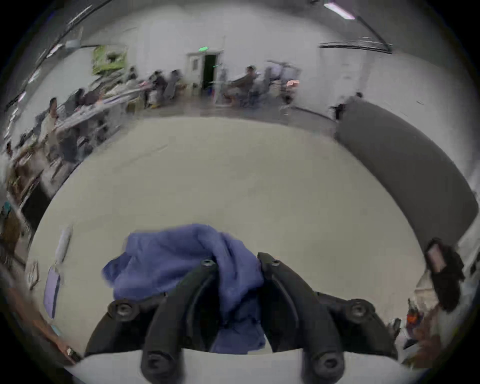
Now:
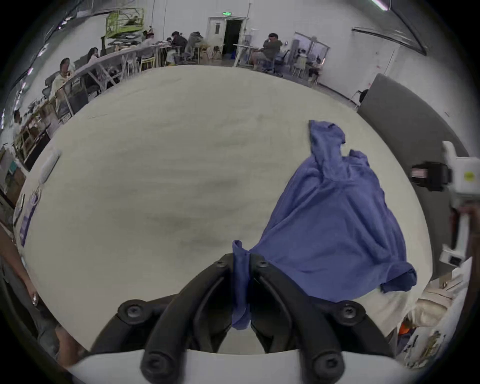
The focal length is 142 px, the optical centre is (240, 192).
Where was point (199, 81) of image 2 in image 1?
[188, 146]
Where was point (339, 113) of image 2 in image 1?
[315, 151]
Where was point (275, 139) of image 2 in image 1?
[265, 214]
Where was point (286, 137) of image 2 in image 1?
[273, 209]
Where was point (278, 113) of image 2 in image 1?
[263, 180]
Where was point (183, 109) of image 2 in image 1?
[184, 192]
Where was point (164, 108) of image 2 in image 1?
[167, 190]
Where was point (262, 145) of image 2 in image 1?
[256, 223]
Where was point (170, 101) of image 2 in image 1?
[169, 179]
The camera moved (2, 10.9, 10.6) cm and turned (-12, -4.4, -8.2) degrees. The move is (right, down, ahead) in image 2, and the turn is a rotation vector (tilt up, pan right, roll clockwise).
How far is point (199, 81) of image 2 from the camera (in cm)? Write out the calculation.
Same point in image 1: (188, 146)
Lens distortion: too large to triangulate
Depth ≈ 49.6 cm
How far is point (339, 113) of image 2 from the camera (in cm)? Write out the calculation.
Same point in image 1: (315, 151)
Lens distortion: too large to triangulate
Depth ≈ 62.0 cm
